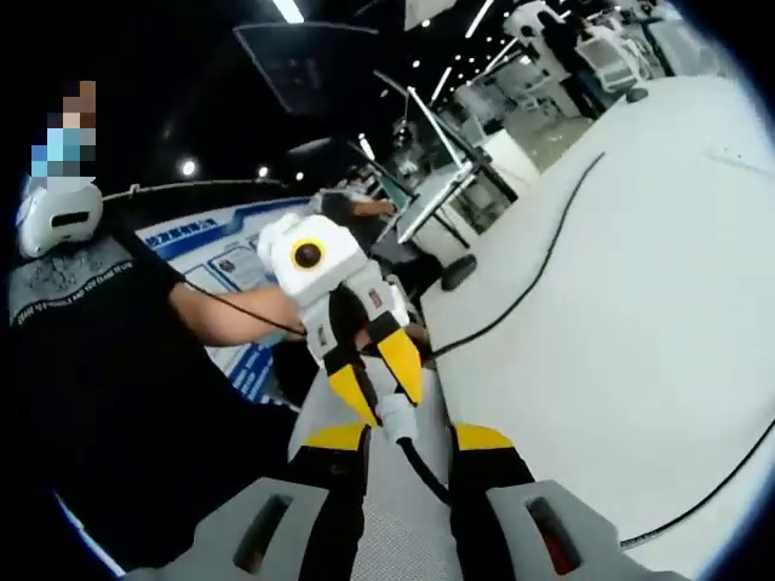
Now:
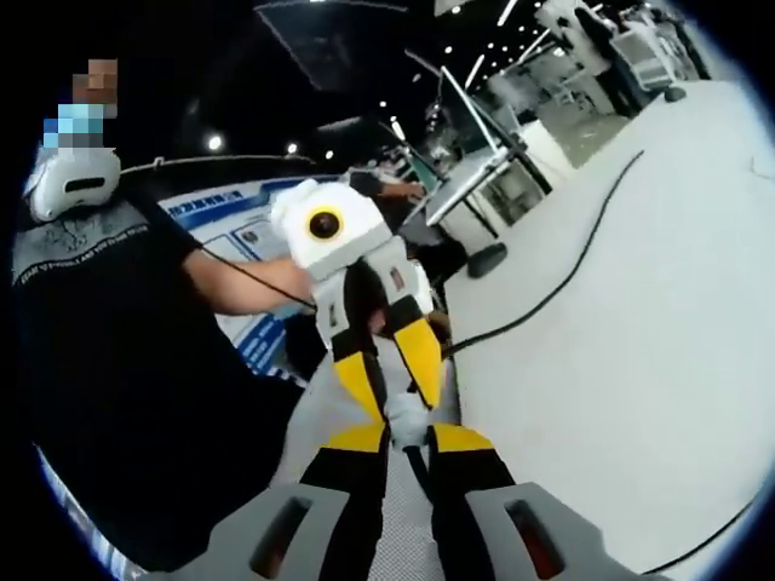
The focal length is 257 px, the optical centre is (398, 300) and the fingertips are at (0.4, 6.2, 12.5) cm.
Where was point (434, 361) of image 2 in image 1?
[415, 365]
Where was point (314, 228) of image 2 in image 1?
[299, 258]
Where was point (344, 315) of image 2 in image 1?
[332, 335]
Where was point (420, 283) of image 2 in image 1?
[397, 301]
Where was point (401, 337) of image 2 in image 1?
[383, 347]
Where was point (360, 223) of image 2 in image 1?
[339, 251]
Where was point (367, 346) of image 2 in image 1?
[355, 360]
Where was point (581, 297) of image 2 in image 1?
[549, 296]
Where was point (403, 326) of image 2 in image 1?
[384, 337]
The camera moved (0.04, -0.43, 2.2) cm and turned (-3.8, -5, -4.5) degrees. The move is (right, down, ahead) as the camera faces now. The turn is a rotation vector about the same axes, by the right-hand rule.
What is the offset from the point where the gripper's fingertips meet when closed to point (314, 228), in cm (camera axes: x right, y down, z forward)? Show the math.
Match in image 1: (299, 258)
Lens distortion: too large to triangulate
Depth: about 17.3 cm
Right of the camera: about -6.1 cm
Down from the camera: about -5.3 cm
Offset = (right, down, depth) - fingertips = (-6.1, -5.3, 17.3) - (0.4, 6.2, 12.5) = (-6.5, -11.5, 4.8) cm
Would closing now pinch that exact spot? no
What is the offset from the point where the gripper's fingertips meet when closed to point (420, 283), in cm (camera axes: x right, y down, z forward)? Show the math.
Match in image 1: (397, 301)
Lens distortion: small
Corrected for the turn = (397, 301) rotated by (3.8, 5, 4.5) degrees = (420, 285)
Disparity in y = 285 - 283 = 2 px, too small to triangulate
Depth: about 17.3 cm
Right of the camera = (x - centre x) * depth / focal length = (420 - 398) * 17.3 / 257 = 1.5 cm
Down from the camera = (y - centre y) * depth / focal length = (283 - 300) * 17.3 / 257 = -1.1 cm
Offset = (right, down, depth) - fingertips = (1.5, -1.1, 17.3) - (0.4, 6.2, 12.5) = (1.1, -7.3, 4.8) cm
Would closing now pinch that exact spot? no
